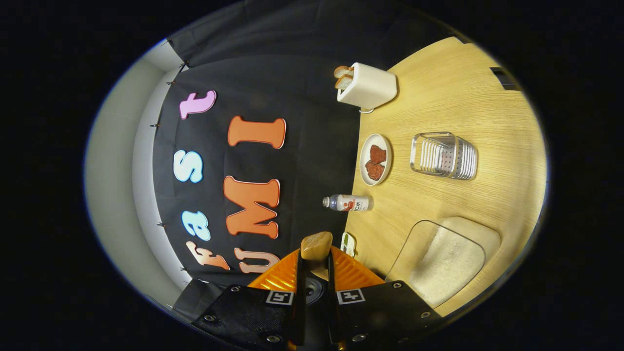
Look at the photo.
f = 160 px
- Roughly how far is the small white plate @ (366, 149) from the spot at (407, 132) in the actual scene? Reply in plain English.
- 0.231 m
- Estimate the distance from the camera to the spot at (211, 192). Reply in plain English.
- 0.717 m, roughly.
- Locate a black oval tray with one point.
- I can't see the black oval tray here.
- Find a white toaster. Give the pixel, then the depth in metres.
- (369, 87), 0.353 m
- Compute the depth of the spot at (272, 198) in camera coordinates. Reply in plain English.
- About 0.765 m.
